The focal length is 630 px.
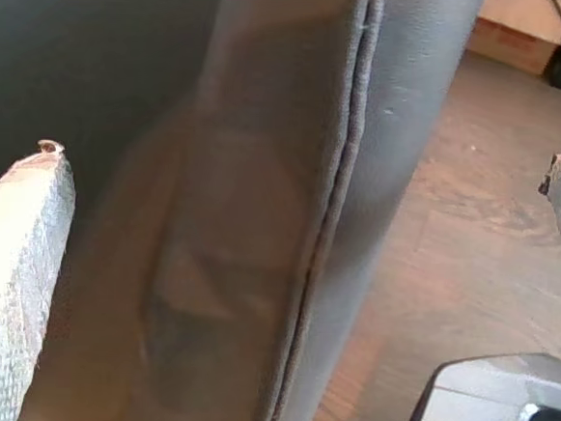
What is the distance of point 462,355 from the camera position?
1.014m

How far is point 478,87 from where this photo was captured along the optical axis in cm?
168.8

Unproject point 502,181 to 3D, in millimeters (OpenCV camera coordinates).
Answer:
(484, -66, 1389)

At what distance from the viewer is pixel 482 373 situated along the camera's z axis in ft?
2.278

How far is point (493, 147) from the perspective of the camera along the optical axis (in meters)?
1.483

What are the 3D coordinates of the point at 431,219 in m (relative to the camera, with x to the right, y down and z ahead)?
(0.296, 0.017, 1.253)

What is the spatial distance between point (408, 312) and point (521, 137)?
2.270 feet

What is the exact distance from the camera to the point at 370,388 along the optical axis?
0.940m

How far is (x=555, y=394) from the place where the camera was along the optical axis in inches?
27.23

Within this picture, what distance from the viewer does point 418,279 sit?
1125mm

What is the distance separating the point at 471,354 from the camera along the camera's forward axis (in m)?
1.020

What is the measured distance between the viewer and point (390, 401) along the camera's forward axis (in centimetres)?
92.9

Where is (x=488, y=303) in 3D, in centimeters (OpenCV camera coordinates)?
(36.1, 16.2, 111.0)
